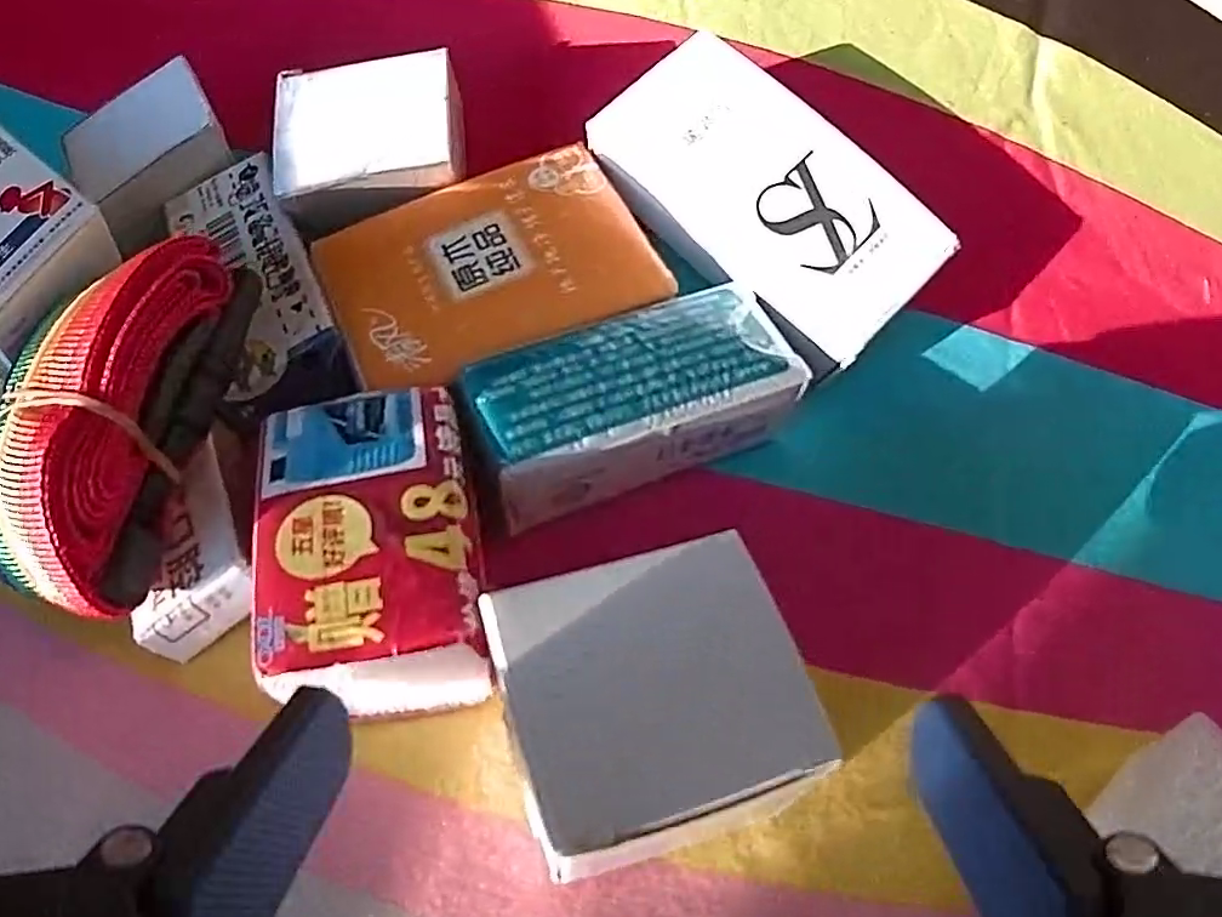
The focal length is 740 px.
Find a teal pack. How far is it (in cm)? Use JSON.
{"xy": [633, 411], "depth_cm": 13.8}
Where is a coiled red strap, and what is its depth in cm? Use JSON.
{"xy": [100, 423], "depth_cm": 10.0}
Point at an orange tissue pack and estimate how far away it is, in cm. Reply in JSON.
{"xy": [487, 278], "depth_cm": 15.0}
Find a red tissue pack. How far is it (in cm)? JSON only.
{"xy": [366, 581], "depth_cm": 11.0}
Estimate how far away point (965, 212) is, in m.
0.18
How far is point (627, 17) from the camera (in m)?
0.18
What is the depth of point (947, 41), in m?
0.17
